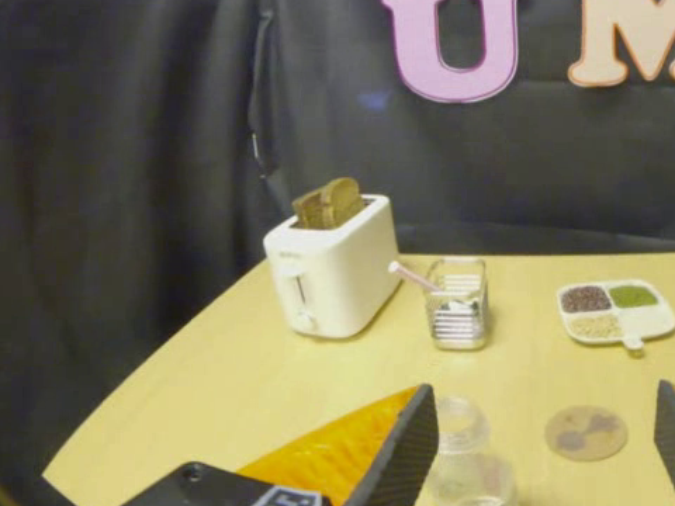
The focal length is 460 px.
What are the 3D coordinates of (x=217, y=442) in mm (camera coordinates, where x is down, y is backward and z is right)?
(231, -468, -161)

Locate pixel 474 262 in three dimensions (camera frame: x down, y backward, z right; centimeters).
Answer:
(1.5, -61.4, 18.7)

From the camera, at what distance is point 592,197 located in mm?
801

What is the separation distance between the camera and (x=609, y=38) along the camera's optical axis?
66.9cm

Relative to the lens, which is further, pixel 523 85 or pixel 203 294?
pixel 203 294

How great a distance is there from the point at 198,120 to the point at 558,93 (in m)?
0.798

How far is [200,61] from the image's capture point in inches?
38.31

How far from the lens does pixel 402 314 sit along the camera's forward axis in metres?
0.665

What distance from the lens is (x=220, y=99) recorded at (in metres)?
1.012

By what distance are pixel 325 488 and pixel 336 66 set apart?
3.230ft

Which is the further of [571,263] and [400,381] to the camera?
[571,263]

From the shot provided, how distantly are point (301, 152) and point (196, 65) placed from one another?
1.184 feet

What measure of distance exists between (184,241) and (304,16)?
62.7 centimetres

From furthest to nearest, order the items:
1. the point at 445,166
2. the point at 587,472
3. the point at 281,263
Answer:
the point at 445,166
the point at 281,263
the point at 587,472

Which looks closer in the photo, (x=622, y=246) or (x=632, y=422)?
(x=632, y=422)

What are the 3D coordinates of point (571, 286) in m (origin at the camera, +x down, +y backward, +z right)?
(0.062, -0.623, 0.344)

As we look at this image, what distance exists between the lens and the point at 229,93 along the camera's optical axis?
3.327 feet

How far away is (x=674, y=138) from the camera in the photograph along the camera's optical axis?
68.1 centimetres

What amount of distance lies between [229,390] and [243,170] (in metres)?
0.668

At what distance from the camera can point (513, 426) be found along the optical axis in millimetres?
415

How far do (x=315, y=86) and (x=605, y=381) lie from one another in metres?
0.871

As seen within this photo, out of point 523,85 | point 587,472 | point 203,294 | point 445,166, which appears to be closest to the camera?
point 587,472

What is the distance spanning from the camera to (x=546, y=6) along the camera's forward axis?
702mm
